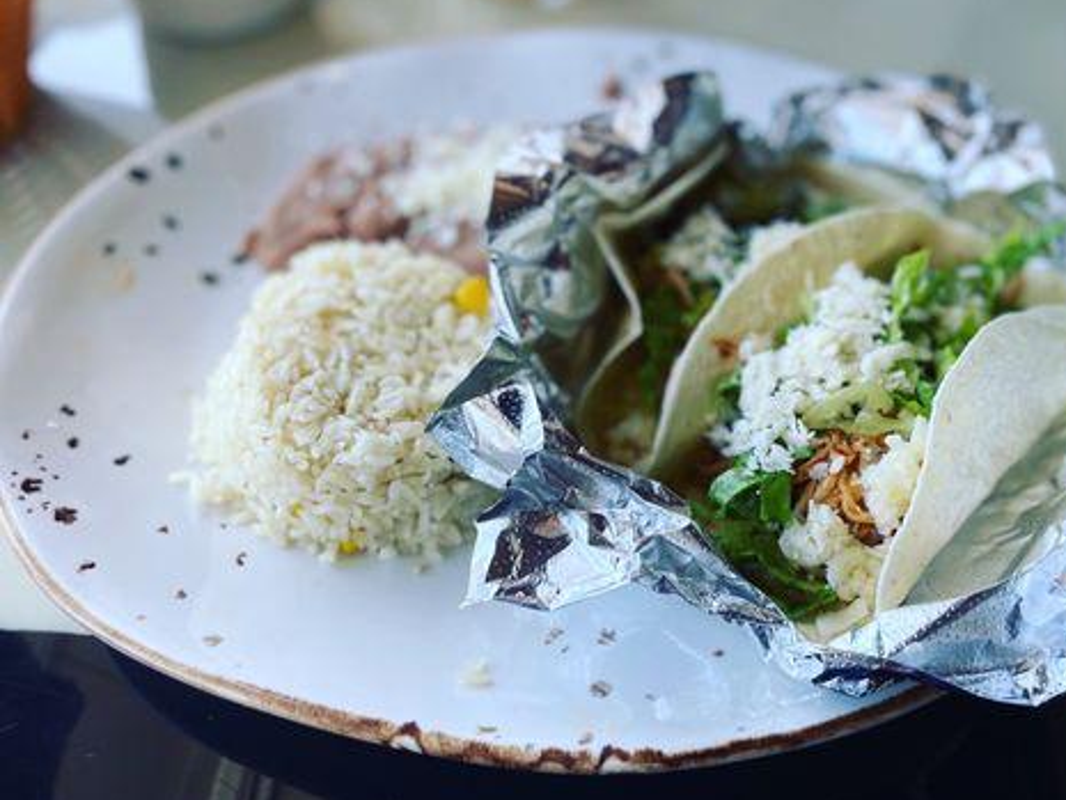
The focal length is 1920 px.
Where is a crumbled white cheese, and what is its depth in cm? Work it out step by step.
Location: (812, 370)
Endpoints: (732, 455), (888, 287)
Size in pixels = √((888 - 732)² + (455 - 287)²) = 229 px
True size ≈ 5.6 cm
Distance from the camera = focal length × true size / size in pixels = 1920 × 5.6 / 229 = 47.0 cm
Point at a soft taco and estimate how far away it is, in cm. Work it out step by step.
Location: (874, 402)
Endpoints: (709, 526), (1053, 269)
Size in pixels = √((1053 - 709)² + (526 - 269)²) = 429 px
True size ≈ 10.5 cm
Distance from the camera = focal length × true size / size in pixels = 1920 × 10.5 / 429 = 47.0 cm
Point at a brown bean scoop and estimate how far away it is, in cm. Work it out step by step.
Location: (356, 209)
Endpoints: (271, 207), (480, 228)
Size in pixels = √((480 - 271)² + (228 - 207)²) = 210 px
True size ≈ 6.0 cm
Distance from the camera = focal length × true size / size in pixels = 1920 × 6.0 / 210 = 54.9 cm
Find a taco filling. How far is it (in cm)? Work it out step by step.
Location: (842, 425)
Endpoints: (755, 581), (1012, 237)
Size in pixels = √((1012 - 755)² + (581 - 237)²) = 429 px
True size ≈ 10.4 cm
Distance from the camera = focal length × true size / size in pixels = 1920 × 10.4 / 429 = 46.5 cm
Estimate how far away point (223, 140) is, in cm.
57.3
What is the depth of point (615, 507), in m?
0.441
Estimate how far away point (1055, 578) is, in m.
0.429
